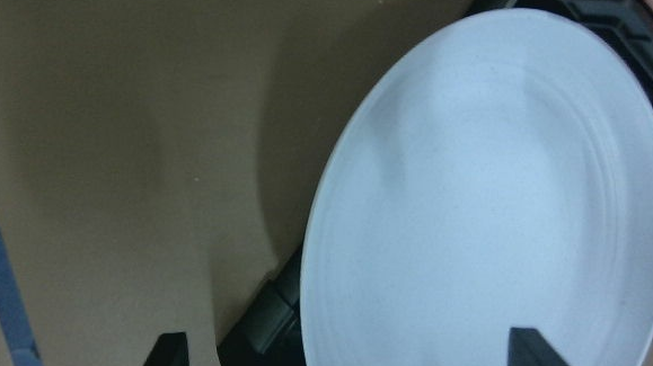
Which way in the onboard image, up or down, gets the tool pointing at the plate at (486, 202)? I'd say up.
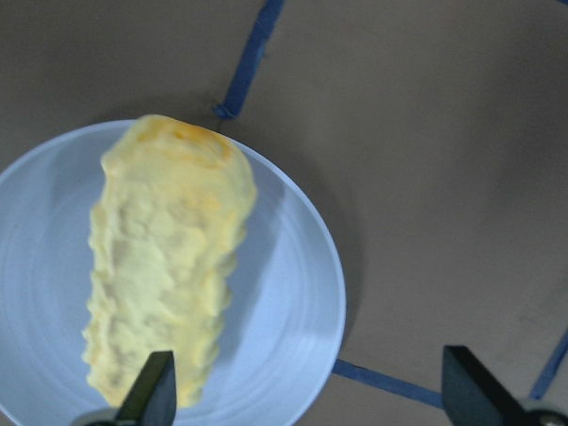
Which way in the onboard image, up or down, gets the tool pointing at the plate at (30, 258)? I'd say up.
